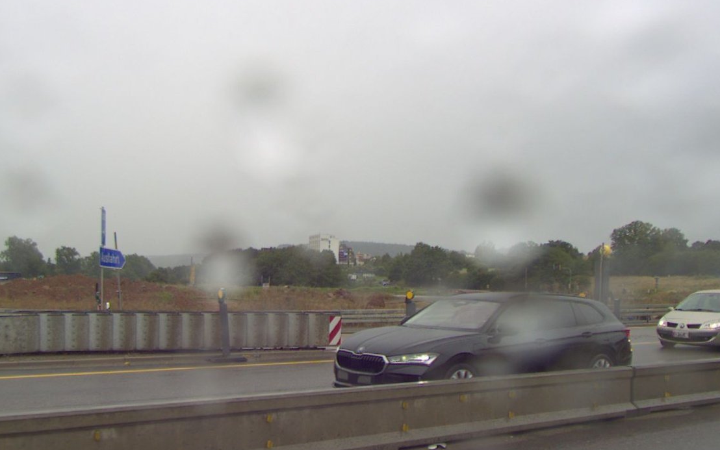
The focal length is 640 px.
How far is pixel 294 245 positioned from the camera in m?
15.5

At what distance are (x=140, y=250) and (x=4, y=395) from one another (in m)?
8.83

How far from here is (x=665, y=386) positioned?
8.99 metres

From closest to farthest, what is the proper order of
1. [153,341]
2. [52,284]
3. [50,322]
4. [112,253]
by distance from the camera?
[50,322] → [153,341] → [112,253] → [52,284]

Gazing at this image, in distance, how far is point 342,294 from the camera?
51.6ft

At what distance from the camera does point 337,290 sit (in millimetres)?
15738

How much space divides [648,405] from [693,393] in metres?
0.83

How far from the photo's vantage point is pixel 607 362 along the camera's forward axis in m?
8.23

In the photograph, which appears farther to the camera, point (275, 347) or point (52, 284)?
point (52, 284)

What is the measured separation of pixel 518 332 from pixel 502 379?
1.83 feet

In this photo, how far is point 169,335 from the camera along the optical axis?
45.2ft

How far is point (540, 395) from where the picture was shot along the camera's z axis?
739cm

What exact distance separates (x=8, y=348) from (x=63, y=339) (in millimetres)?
1116

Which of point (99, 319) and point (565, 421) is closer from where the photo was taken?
point (565, 421)

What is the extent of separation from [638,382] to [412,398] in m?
3.95

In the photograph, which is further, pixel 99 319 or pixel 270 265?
pixel 270 265

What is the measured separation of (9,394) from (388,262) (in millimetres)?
9728

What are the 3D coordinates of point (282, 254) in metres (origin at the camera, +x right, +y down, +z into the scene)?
(-1.92, 0.70, 15.57)

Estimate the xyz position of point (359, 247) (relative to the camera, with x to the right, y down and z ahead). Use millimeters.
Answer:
(-48, 528, 15831)

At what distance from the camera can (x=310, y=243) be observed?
51.3 ft

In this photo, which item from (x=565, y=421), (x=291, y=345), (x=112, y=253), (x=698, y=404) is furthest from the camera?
(x=112, y=253)

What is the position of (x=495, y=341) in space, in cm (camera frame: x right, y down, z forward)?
(145, 123, 718)

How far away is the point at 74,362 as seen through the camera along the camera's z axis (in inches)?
452
